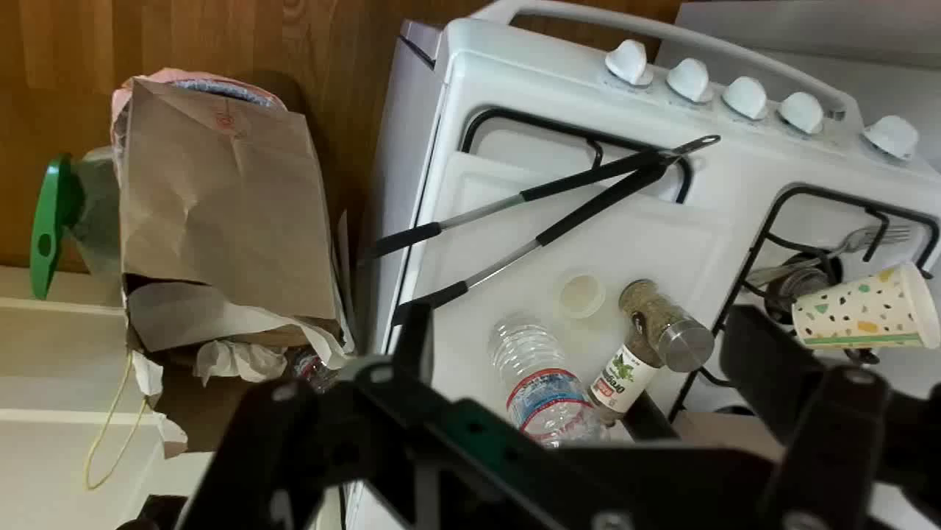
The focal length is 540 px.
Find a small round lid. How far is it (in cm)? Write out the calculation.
Position in the image: (687, 341)
Opposite edges: (668, 367), (701, 325)
Apparent size = √((701 - 668)² + (367 - 325)²) = 53 px
Real size ≈ 4.4 cm
Depth = focal length · real size / apparent size = 540 · 4.4 / 53 = 44.8 cm
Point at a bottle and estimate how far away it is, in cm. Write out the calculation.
Position in the image: (550, 409)
Opposite edges: (506, 403), (568, 371)
Apparent size = √((568 - 506)² + (403 - 371)²) = 70 px
Real size ≈ 5.3 cm
Depth = focal length · real size / apparent size = 540 · 5.3 / 70 = 40.9 cm
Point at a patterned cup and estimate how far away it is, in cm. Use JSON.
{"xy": [873, 311], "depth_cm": 53.2}
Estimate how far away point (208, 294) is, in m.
0.643
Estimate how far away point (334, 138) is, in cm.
126.0
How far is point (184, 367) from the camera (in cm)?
69.3
